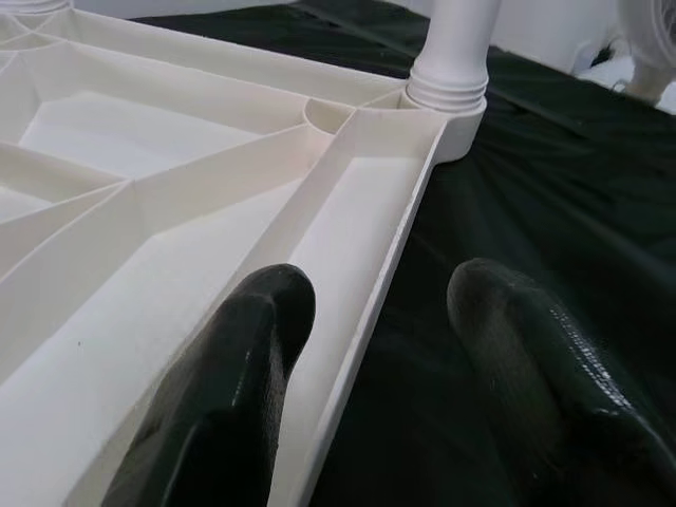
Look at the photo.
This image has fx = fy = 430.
Prompt: In this picture, how far from the camera is point <123, 230>, in cm? No need to be exact.
Response: 17

Prompt: In this picture, how far from the camera is point <25, 370>, in cm? No need to be exact.
Response: 14

Prompt: In this picture, how far from the camera is point <212, 240>, in cm? No need to be exact.
Response: 19

Prompt: In this picture, how far from the camera is point <57, 63>, in cm? No need to be exact.
Response: 27

